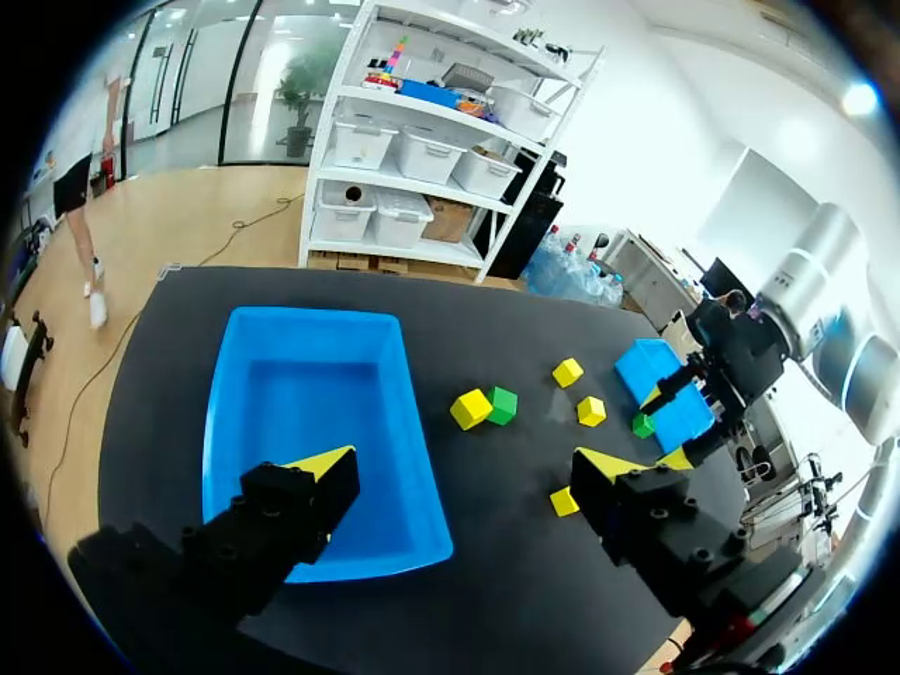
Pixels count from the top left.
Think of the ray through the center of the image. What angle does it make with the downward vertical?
approximately 48°
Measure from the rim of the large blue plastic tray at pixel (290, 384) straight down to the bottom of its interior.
approximately 3 in
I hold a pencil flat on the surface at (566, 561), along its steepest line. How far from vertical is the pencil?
approximately 90°
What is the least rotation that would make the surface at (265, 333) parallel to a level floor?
approximately 88°
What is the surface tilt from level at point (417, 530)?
approximately 85°
